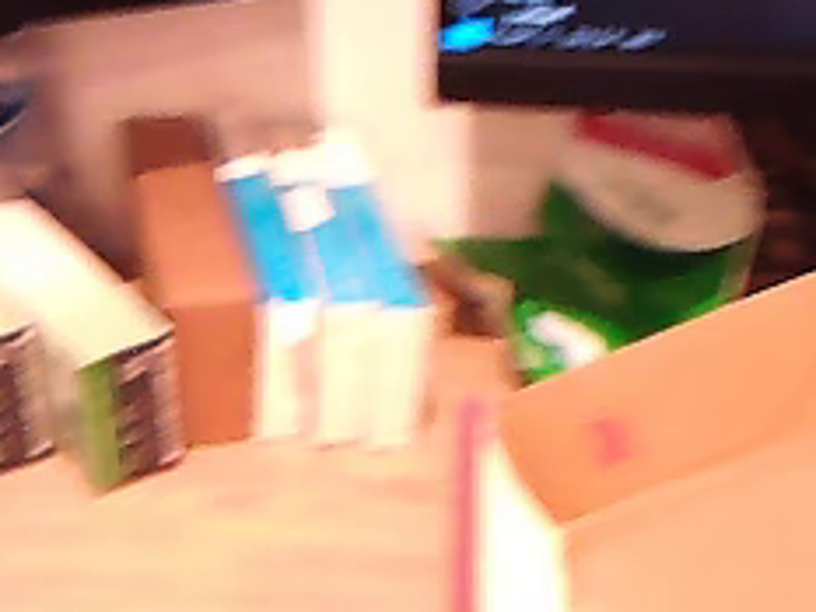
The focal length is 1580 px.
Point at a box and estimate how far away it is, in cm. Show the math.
Position in the image: (197, 278)
Edges: (149, 290), (247, 262)
Size in the image = sqrt((247 - 149)^2 + (290 - 262)^2) = 102 px
Physical size ≈ 3.3 cm
Distance from the camera = focal length * physical size / size in the image = 1580 * 3.3 / 102 = 51.1 cm
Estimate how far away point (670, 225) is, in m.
0.560
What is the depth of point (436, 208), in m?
0.629
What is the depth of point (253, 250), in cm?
51.9
